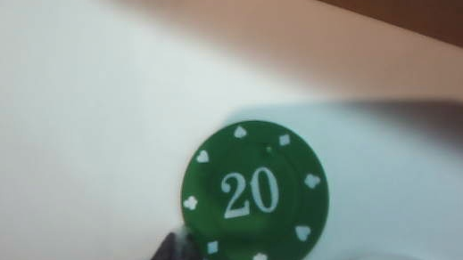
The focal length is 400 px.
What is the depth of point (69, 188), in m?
0.124
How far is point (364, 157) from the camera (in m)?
0.102
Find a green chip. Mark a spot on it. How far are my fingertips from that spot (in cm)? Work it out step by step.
Where the fingertips would meet: at (180, 234), depth ≈ 9.6 cm
Green chip: at (255, 187), depth ≈ 10.6 cm
Ahead = object depth − fingertip depth = 10.6 − 9.6 = 1.0 cm
Right of the fingertips ≈ 1.9 cm
Down from the fingertips ≈ -0.8 cm
Straight-line distance = √(ahead² + right² + down²) = √(1.0² + 1.9² + (-0.8)²) = 2.3 cm
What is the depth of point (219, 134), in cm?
11.5
